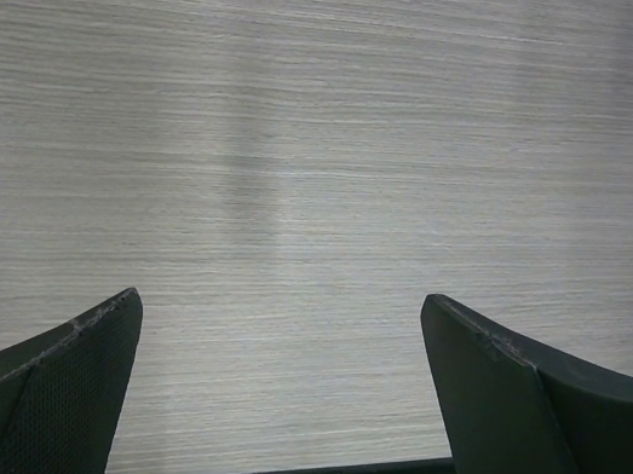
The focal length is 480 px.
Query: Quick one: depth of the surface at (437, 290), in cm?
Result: 36.9 cm
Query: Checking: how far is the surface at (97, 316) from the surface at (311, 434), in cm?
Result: 28.1 cm
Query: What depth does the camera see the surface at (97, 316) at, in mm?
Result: 114 mm
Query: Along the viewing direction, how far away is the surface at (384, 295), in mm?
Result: 358 mm
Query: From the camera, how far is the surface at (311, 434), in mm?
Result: 358 mm
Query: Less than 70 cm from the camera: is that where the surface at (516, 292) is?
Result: yep
